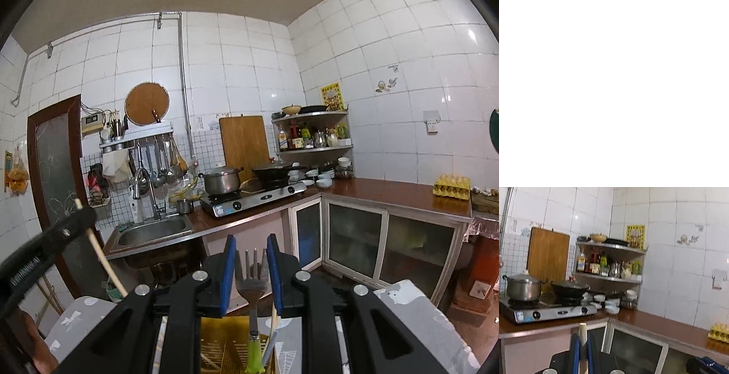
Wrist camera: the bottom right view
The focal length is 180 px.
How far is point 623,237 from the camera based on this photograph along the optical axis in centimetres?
215.2

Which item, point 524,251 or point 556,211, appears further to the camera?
point 556,211

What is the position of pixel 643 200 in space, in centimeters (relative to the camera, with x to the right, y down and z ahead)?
(37.4, -93.5, 199.7)

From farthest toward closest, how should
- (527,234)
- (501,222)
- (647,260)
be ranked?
1. (647,260)
2. (527,234)
3. (501,222)

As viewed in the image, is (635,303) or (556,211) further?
(635,303)

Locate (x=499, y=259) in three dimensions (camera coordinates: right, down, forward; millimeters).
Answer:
(-852, -175, 1176)

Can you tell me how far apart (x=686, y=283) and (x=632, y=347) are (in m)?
0.817

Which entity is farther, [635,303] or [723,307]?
[635,303]

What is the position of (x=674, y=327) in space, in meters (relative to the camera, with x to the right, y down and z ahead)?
(0.527, 0.391, 1.465)

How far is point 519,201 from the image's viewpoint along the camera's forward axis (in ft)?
4.196

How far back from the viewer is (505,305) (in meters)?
0.998

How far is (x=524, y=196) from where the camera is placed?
1306 mm

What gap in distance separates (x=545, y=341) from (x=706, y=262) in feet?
5.034

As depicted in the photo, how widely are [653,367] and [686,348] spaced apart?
31.2 cm

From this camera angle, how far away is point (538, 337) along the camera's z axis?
1015 mm

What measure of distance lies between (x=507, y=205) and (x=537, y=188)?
1.142 ft

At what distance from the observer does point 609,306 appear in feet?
5.471

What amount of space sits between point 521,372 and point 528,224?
117.0 centimetres

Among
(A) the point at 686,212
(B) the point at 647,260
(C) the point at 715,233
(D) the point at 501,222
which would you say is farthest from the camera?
(B) the point at 647,260

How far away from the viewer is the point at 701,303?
159.2 cm

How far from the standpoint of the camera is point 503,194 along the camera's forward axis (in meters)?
1.153

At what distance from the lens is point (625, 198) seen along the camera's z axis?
7.022 ft

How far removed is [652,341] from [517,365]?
93.6cm
